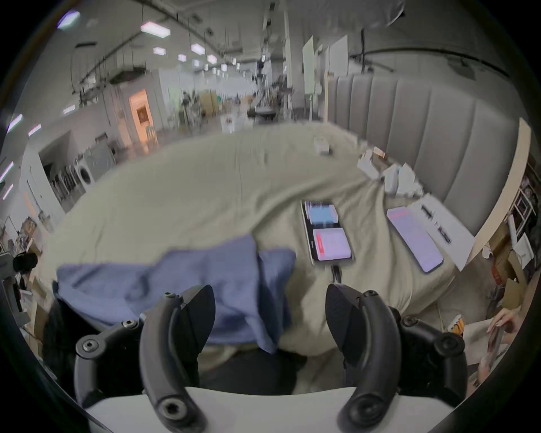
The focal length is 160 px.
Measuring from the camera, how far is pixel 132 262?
0.250 meters

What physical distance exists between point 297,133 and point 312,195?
570 mm

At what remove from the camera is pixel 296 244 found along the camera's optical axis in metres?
0.271

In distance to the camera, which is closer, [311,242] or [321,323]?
[321,323]

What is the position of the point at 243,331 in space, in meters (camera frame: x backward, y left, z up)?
(-0.162, 0.033, -0.141)

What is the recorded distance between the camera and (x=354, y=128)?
2.229ft

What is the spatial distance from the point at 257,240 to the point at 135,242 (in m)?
0.299

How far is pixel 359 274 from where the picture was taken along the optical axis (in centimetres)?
21.7

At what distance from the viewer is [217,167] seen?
0.520 metres

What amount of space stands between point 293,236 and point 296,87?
5691 millimetres

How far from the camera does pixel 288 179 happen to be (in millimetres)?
424

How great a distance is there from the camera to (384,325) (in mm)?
48

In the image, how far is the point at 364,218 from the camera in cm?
30.4

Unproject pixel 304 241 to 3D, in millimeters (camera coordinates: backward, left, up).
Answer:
(-273, -59, -43)

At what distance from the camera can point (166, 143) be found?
3.380 meters

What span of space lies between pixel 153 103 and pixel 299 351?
307.53 inches

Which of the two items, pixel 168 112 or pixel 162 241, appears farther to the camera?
pixel 168 112

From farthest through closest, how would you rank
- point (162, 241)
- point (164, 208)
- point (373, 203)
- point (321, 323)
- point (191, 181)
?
point (191, 181)
point (164, 208)
point (373, 203)
point (162, 241)
point (321, 323)

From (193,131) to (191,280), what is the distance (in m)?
4.889

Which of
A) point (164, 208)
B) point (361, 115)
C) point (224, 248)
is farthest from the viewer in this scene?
point (361, 115)

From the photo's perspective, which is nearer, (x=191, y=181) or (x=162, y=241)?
(x=162, y=241)

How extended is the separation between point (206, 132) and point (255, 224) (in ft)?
13.781

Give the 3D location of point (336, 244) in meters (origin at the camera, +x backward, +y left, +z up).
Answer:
(-0.259, -0.114, -0.048)
